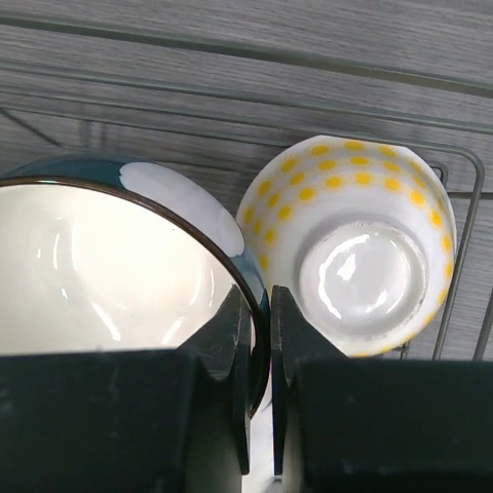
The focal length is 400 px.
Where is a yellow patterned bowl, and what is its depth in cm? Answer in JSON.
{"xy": [347, 223], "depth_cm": 16.6}
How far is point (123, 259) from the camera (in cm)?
15.7
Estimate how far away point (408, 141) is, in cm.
23.2
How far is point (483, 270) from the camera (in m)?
0.248
